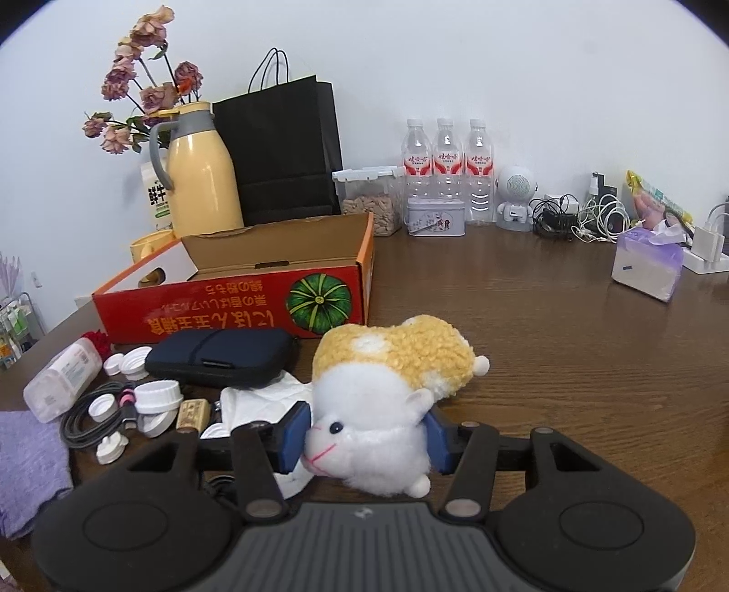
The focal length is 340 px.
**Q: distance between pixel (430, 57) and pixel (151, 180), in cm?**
It comes to 64.1 centimeters.

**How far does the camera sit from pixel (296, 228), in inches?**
It's 19.0 inches away.

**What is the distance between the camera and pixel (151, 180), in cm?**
Depth: 57.3 centimeters.

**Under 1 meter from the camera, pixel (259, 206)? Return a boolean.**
true

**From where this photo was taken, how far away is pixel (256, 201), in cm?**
Depth: 64.5 centimeters.

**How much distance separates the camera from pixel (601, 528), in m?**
Roughly 0.042 meters from the viewpoint.

